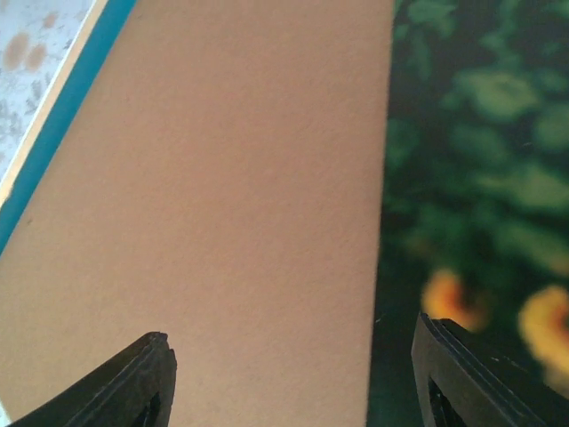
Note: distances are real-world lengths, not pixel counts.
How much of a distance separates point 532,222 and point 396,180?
55mm

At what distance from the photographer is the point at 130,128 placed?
0.268m

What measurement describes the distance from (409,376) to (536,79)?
0.133 m

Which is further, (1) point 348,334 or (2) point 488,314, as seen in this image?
(1) point 348,334

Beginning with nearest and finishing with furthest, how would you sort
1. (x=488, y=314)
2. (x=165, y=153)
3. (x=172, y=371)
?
(x=172, y=371) < (x=488, y=314) < (x=165, y=153)

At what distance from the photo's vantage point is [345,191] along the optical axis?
0.188 m

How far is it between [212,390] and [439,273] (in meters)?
0.130

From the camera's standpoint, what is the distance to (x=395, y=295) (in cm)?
16.3

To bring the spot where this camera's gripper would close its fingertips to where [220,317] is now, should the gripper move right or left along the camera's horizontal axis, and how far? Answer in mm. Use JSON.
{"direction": "left", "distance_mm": 36}

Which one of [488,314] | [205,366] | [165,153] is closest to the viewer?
[488,314]

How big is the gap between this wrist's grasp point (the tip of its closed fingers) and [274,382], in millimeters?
102

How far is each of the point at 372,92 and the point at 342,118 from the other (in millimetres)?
19

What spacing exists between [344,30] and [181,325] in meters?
0.186

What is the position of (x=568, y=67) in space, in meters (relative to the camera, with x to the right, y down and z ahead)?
(0.114, -0.059, 0.152)

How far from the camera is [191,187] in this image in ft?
0.761

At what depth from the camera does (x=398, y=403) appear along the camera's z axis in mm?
158

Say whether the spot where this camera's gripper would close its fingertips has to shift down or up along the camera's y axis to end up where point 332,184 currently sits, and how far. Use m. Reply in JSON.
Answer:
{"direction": "up", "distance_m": 0.049}

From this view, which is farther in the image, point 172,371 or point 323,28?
point 323,28

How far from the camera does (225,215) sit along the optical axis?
0.217 metres

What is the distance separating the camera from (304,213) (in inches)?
7.68

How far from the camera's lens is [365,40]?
199mm

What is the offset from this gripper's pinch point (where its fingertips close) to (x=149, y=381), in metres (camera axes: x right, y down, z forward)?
(-0.031, 0.001, -0.015)

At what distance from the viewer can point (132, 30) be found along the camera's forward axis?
11.35 inches

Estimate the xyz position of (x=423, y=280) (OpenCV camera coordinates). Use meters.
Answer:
(0.058, 0.028, 0.159)

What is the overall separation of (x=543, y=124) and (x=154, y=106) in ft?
0.739

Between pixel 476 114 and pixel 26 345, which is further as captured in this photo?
pixel 26 345

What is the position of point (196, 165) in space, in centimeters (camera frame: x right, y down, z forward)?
(-5.4, -2.9, 23.4)
